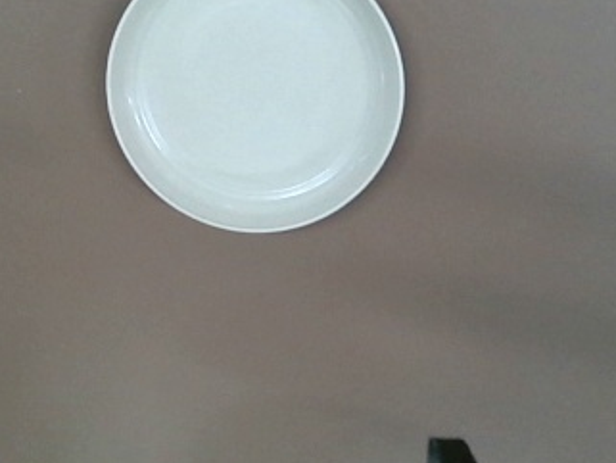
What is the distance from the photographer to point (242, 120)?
1.691 ft

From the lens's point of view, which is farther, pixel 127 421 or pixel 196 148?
pixel 127 421

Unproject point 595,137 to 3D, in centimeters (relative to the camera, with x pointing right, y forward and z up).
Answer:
(19.8, 52.1, 6.6)

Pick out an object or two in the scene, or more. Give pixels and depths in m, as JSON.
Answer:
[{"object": "beige plate", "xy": [256, 87], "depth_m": 0.506}]

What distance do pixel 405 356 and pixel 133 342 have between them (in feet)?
0.705

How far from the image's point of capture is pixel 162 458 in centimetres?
63.3

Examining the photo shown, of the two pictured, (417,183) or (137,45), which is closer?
(137,45)

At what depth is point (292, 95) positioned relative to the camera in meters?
0.508

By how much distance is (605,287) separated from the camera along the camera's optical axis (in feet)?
1.850

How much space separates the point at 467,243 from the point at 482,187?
0.044 meters

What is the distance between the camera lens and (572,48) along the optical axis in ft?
1.632

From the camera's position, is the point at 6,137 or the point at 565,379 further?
the point at 565,379

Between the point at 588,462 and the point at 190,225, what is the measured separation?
373 millimetres

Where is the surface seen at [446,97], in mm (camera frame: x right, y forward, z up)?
(94, 511, 93)

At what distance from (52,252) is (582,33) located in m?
0.411

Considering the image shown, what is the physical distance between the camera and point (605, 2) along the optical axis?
0.486 m

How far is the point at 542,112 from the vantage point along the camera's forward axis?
514mm

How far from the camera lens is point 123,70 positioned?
48.8cm
